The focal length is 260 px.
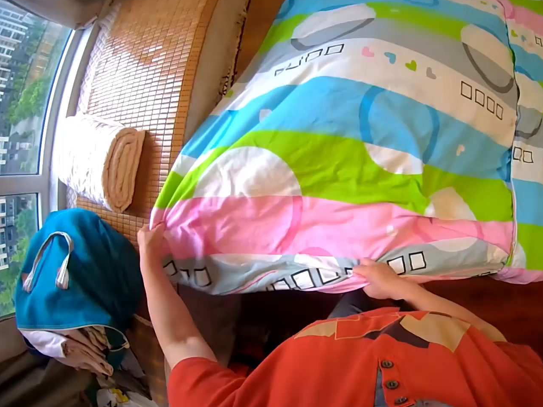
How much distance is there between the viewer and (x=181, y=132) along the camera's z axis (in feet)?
2.206

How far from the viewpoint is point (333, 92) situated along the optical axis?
1.799 feet

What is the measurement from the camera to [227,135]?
2.142 feet

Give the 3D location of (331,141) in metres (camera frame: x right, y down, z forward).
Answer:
(0.133, -0.143, 0.577)

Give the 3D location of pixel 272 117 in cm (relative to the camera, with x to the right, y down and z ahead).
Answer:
(-0.2, -19.9, 58.9)

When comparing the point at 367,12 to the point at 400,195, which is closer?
the point at 400,195

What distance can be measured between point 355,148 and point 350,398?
0.512 metres

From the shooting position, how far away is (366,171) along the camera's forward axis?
584 mm

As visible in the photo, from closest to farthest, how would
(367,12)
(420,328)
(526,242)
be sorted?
(420,328) → (526,242) → (367,12)

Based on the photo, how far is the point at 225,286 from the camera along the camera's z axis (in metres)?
0.610

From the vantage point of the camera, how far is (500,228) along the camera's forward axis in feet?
1.803

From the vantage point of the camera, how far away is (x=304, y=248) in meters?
0.631

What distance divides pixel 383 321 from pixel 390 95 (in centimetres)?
48.8

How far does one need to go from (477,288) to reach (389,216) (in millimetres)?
1809

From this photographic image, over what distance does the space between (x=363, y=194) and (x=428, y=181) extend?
0.571ft

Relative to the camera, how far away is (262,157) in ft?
1.928

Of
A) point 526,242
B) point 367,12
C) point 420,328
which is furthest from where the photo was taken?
point 367,12

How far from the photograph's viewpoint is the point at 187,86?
0.669 m

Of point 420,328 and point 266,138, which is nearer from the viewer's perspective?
point 420,328

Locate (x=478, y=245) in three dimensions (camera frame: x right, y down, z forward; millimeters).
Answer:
(560, 112, 547)

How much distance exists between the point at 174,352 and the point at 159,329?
51 mm

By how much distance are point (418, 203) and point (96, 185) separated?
0.885 metres
